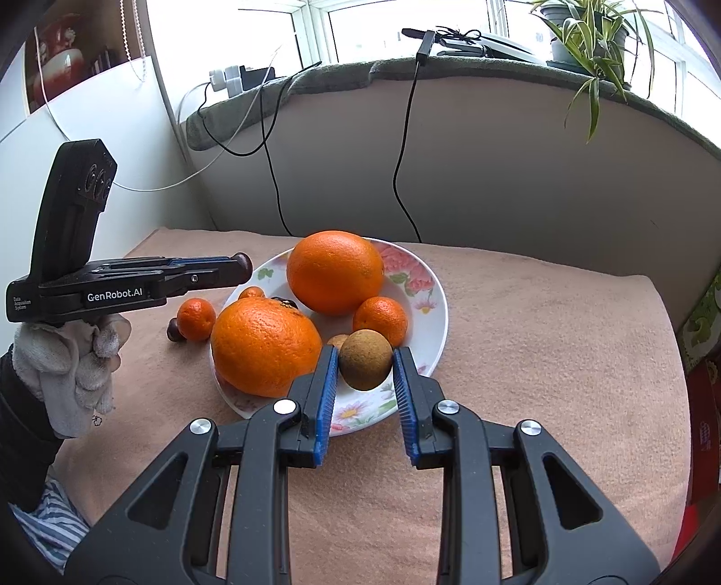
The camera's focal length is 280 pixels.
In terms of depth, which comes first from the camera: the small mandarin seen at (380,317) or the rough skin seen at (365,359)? The rough skin.
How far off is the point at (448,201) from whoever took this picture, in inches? Roughly 14.8 inches.
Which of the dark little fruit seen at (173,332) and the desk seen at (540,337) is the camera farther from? Farther: the dark little fruit
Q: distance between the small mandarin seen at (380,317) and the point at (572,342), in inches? Straight line: 6.1 inches.
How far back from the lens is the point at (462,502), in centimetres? 4.2 centimetres from the camera.
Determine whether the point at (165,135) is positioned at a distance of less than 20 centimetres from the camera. Nope.
